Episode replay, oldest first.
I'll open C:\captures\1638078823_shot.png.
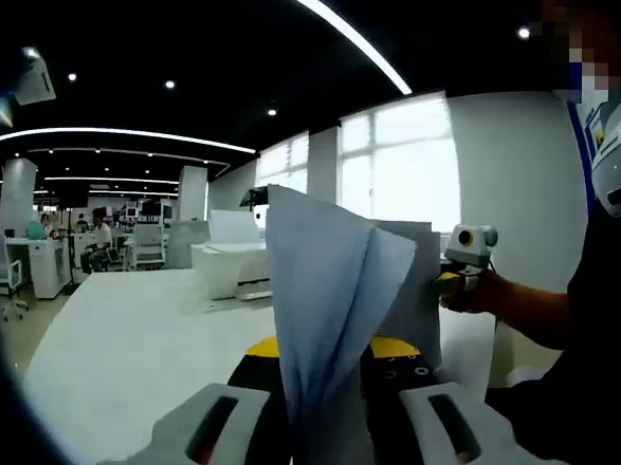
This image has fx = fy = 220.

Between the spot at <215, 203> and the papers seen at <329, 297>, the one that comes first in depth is the papers seen at <329, 297>.
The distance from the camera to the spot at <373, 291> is 8 cm.
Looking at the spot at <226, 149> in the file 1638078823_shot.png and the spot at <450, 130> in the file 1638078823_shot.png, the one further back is the spot at <226, 149> in the file 1638078823_shot.png.
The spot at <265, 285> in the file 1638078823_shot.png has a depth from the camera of 71 cm.
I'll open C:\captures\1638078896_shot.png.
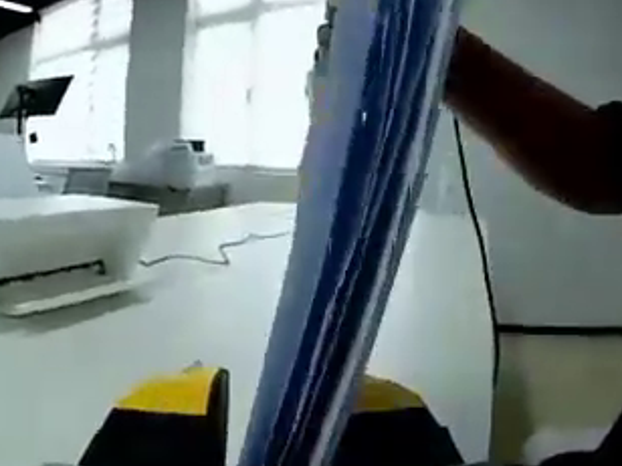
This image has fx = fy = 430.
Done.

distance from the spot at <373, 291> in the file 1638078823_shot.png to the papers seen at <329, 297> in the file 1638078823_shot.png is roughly 2 cm
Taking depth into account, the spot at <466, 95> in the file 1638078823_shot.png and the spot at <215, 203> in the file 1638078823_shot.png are 683 cm apart.
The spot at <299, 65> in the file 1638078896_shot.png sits 267 cm from the camera.
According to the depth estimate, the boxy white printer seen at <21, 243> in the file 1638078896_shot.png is 52 cm from the camera.
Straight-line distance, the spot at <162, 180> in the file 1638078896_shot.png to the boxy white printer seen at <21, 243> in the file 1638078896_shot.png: 217 cm.
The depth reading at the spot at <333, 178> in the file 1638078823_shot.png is 328 cm.
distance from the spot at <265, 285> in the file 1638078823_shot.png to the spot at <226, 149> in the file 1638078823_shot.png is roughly 527 cm
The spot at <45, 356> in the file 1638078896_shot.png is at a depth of 41 cm.
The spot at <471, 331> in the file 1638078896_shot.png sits 56 cm from the camera.
